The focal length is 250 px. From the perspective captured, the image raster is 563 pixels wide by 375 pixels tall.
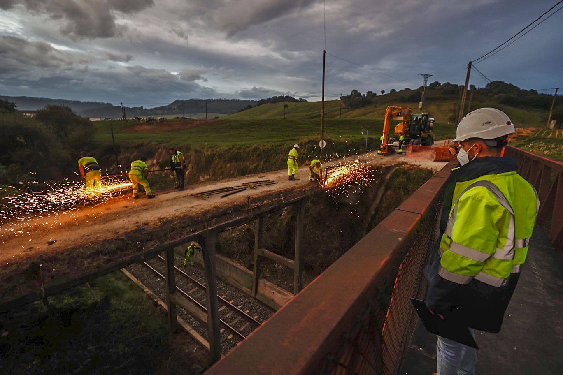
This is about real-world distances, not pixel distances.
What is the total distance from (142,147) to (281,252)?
28.3 metres

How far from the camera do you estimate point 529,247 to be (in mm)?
4758

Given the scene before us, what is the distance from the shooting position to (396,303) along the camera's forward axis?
192 cm

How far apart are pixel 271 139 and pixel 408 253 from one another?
2863 centimetres

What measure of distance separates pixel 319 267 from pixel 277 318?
14.2 meters

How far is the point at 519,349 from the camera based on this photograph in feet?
8.41

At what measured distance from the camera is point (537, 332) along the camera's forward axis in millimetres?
2770

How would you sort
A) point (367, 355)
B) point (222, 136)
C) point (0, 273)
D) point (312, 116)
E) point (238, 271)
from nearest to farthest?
point (367, 355)
point (0, 273)
point (238, 271)
point (222, 136)
point (312, 116)

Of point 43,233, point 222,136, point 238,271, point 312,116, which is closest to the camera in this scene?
point 43,233

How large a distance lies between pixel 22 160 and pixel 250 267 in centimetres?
2248

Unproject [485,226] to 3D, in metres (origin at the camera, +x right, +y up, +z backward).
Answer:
(1.36, -0.26, -1.67)

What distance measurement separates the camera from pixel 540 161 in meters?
6.70

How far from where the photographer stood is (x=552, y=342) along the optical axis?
2643mm

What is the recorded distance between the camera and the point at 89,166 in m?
10.3

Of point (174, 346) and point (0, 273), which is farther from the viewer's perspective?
point (174, 346)

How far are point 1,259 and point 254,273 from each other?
946 centimetres

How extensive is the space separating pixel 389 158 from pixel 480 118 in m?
18.0

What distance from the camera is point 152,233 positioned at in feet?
23.2

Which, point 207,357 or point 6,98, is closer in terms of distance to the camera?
point 207,357

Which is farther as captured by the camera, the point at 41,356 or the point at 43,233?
the point at 41,356

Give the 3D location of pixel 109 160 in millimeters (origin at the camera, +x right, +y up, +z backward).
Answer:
(-23598, 3646, -34406)

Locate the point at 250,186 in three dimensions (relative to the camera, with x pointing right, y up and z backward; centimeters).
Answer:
(-154, 3, -1225)

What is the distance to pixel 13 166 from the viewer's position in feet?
63.7
